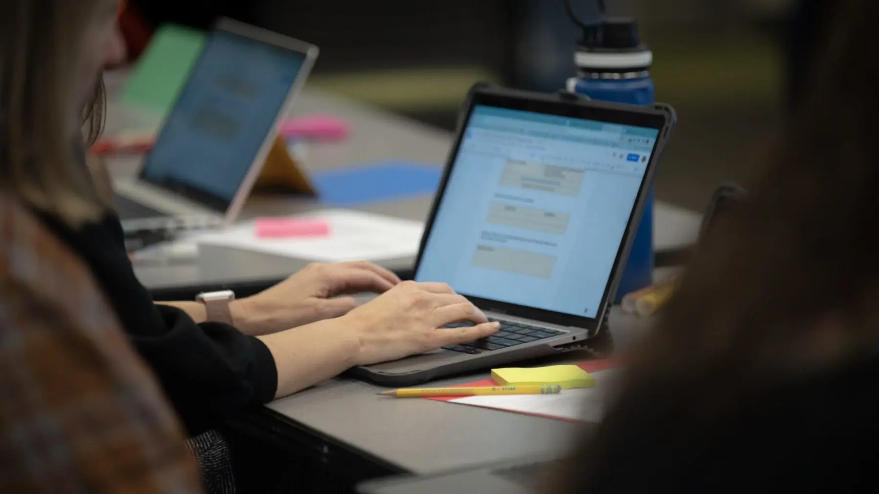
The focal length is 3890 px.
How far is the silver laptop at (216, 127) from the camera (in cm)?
429.2
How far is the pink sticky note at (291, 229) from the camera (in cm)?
416.6
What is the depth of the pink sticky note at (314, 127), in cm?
488.1
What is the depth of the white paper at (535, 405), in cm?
352.0
